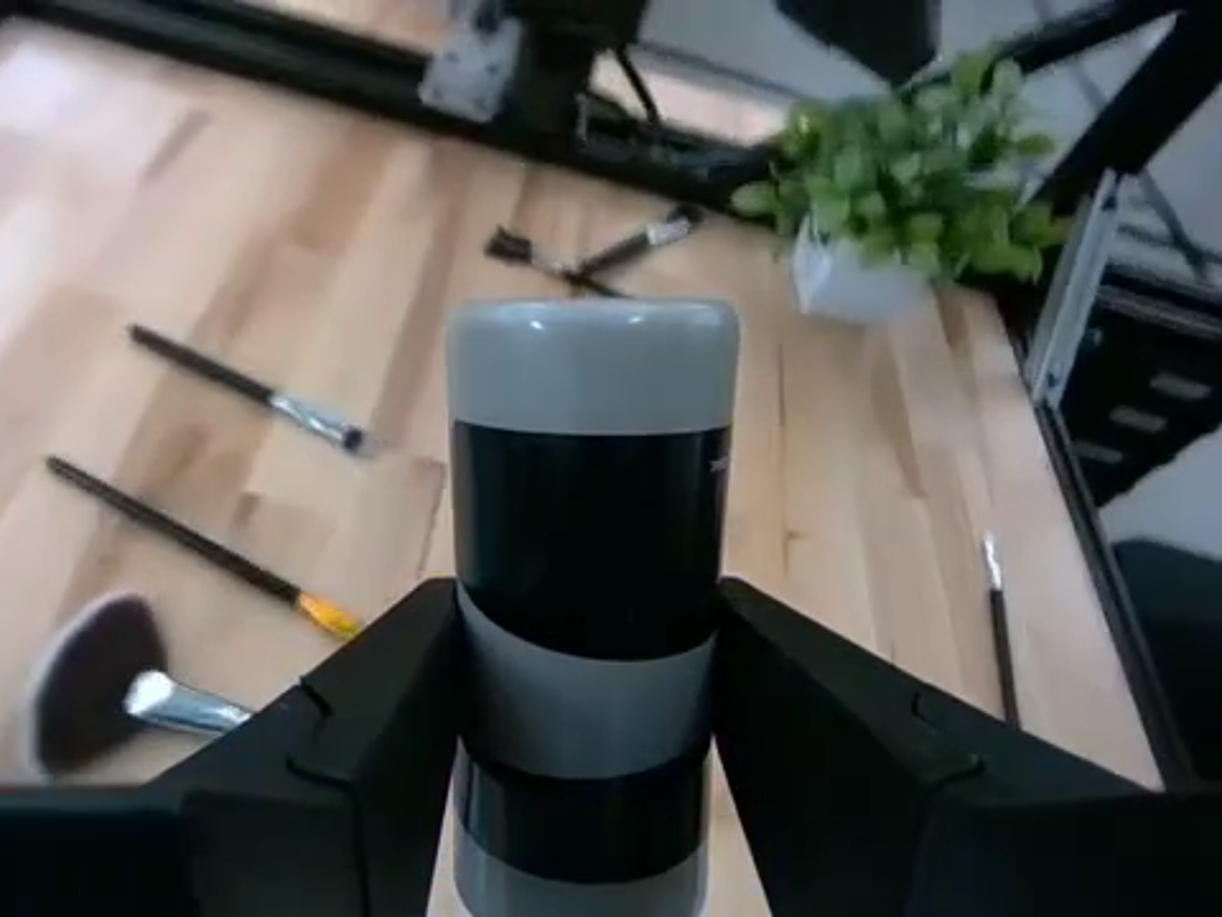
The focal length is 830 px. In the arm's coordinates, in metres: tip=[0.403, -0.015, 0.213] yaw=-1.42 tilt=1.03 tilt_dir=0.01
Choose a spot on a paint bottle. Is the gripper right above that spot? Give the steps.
Paint bottle: at (596, 574)
Spot straight below the gripper: (587, 610)
Offset right in the image ≈ -0.005 m
Offset up in the image ≈ -0.008 m (measured parallel to the ground, though from here the point appears above the landing spot)
Image right, in the arm's axes = (cos(yaw), sin(yaw)) = (cos(-1.42), sin(-1.42)) = (0.150, -0.989)
Image up, in the arm's axes = (-sin(yaw), cos(yaw)) = (0.989, 0.150)
Move = offset right × image right + offset up × image up = -0.005 × (0.150, -0.989) + (-0.008) × (0.989, 0.150) = (-0.009, 0.004) m
Target = tip + move = (0.403, -0.015) + (-0.009, 0.004) = (0.394, -0.011) m
Distance to move = √((-0.009)² + 0.004²) = 0.010 m
Lined up (within 0.02 m)? 0.010 < 0.02, so yes
